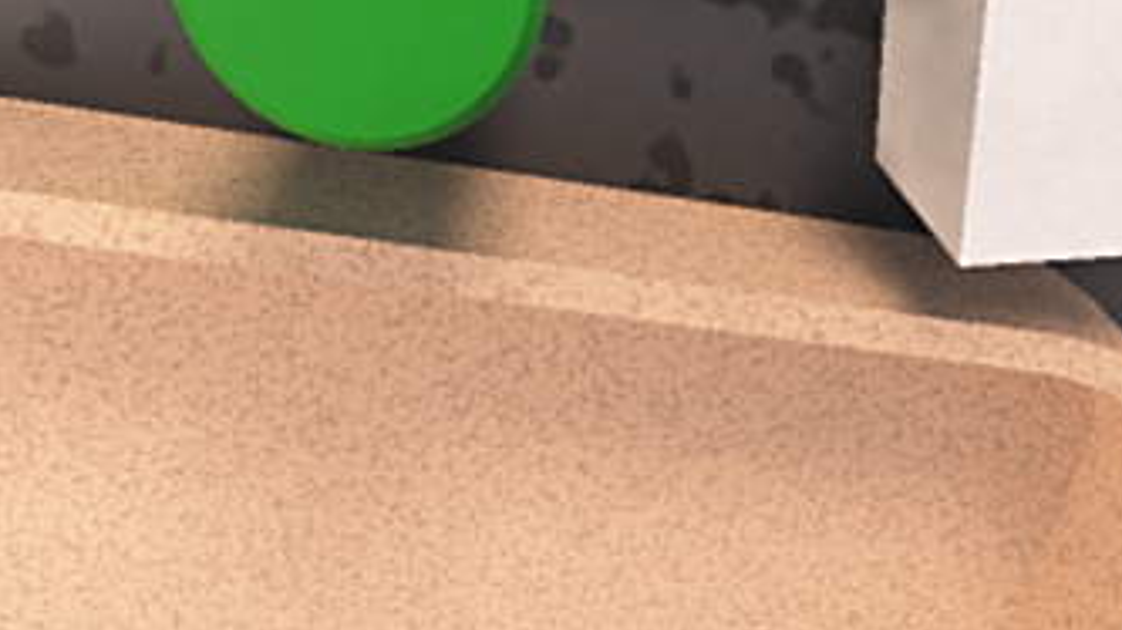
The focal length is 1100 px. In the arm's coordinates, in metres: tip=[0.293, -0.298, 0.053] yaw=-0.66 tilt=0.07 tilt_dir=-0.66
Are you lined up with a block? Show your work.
Block: pixel (1093, 69)
Going straight down, the gripper lands at: (555, 175)
Error right in the picture ≈ 0.053 m
Error up in the picture ≈ 0.023 m
Picture right, in the arm's axes = (cos(yaw), sin(yaw)) = (cos(-0.66), sin(-0.66)) = (0.790, -0.613)
Picture up, in the arm's axes = (-sin(yaw), cos(yaw)) = (0.613, 0.790)
Move = error right × picture right + error up × picture up = 0.053 × (0.790, -0.613) + 0.023 × (0.613, 0.790) = (0.056, -0.014) m
Goal = tip + move = (0.293, -0.298) + (0.056, -0.014) = (0.349, -0.312) m
Distance to move = √(0.056² + (-0.014)²) = 0.058 m
Lined up (within 0.02 m)? 0.058 ≥ 0.02, so no
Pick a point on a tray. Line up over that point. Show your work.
Tray: pixel (439, 544)
Going straight down, the gripper lands at: (555, 175)
Error right in the picture ≈ -0.018 m
Error up in the picture ≈ -0.058 m
Picture right, in the arm's axes = (cos(yaw), sin(yaw)) = (cos(-0.66), sin(-0.66)) = (0.790, -0.613)
Picture up, in the arm's axes = (-sin(yaw), cos(yaw)) = (0.613, 0.790)
Move = error right × picture right + error up × picture up = -0.018 × (0.790, -0.613) + (-0.058) × (0.613, 0.790) = (-0.050, -0.035) m
Goal = tip + move = (0.293, -0.298) + (-0.050, -0.035) = (0.243, -0.333) m
Distance to move = √((-0.050)² + (-0.035)²) = 0.061 m
Already lined up (within 0.02 m)? 0.061 ≥ 0.02, so no
